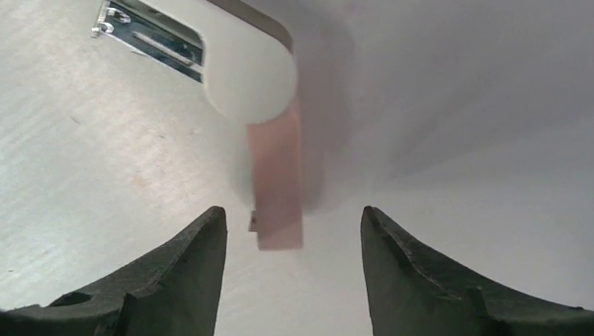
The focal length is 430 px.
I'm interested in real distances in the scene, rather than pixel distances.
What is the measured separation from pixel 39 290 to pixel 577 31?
0.749 ft

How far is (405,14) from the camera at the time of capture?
13.3 centimetres

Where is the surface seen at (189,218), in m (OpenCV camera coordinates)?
(-0.042, 0.020, 0.166)

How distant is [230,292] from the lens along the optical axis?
0.184 metres

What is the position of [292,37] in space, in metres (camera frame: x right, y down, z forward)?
(-0.002, -0.041, 0.134)

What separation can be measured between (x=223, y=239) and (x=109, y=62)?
0.069 meters

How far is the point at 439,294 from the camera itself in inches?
2.95

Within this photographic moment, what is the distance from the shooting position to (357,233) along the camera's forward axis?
0.563ft

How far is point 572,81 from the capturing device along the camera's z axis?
14.4 centimetres

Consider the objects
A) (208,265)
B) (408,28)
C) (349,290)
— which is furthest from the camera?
(349,290)

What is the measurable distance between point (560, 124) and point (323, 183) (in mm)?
88

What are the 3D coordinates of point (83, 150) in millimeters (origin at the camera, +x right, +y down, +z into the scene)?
(-77, -6, 152)

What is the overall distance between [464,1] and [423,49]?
18 mm

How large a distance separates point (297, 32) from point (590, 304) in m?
0.180

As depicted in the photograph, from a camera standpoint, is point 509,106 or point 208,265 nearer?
point 208,265

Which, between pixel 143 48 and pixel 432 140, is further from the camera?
pixel 432 140

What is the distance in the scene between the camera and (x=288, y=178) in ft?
0.465

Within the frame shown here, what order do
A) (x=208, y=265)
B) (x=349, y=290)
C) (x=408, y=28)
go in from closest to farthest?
(x=208, y=265) → (x=408, y=28) → (x=349, y=290)

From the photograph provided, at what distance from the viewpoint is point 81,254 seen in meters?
0.173

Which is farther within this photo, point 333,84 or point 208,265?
point 333,84

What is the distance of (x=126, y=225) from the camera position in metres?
0.167

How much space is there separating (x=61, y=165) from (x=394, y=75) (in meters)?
0.123

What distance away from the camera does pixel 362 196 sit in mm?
163
